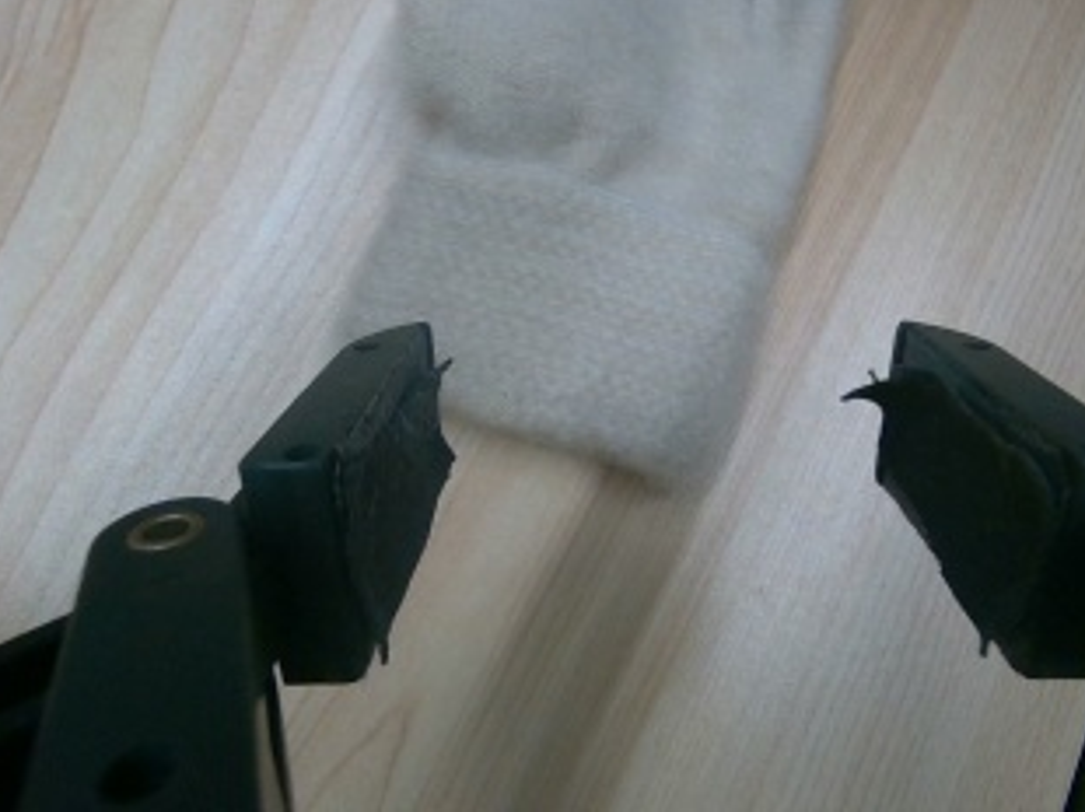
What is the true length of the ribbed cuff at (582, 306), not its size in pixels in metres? Around 0.078 meters.
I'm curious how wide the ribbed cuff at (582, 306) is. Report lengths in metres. Around 0.050 meters.
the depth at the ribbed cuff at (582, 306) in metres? Around 0.145 meters.
